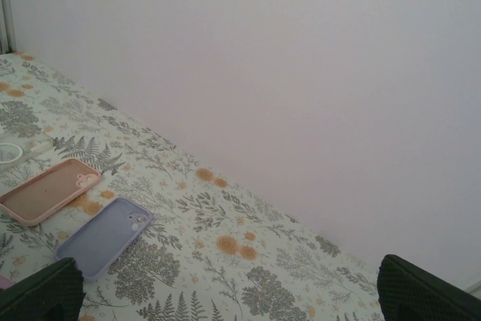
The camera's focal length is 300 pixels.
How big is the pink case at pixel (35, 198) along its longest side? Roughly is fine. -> 6 inches
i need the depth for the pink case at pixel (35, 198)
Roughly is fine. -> 19 inches
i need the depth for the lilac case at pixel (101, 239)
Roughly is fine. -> 18 inches
